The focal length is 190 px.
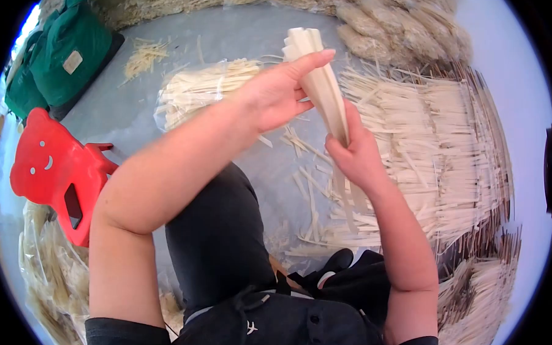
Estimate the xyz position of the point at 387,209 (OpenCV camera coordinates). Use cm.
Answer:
(15.8, 5.2, 22.8)

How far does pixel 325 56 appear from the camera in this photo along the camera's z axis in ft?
0.58

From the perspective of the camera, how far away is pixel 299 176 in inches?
30.12

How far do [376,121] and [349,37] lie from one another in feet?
1.97

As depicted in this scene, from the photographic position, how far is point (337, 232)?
0.72m

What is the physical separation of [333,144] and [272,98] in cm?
12.1

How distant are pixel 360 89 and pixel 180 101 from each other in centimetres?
89.4

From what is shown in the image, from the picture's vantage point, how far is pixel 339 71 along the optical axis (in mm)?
898

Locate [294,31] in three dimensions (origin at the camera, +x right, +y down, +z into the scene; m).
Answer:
(0.025, -0.181, 0.191)

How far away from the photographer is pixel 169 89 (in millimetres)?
460

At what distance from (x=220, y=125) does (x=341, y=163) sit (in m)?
0.17

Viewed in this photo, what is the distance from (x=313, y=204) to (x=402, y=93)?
2.714 ft

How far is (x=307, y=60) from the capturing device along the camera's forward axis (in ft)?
0.59

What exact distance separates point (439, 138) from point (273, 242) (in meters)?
1.03

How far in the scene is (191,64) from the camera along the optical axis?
77.9 cm

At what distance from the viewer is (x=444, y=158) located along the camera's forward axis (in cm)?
72.6

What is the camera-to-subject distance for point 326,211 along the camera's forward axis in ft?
2.46

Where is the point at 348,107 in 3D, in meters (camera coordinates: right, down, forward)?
(0.104, -0.093, 0.245)
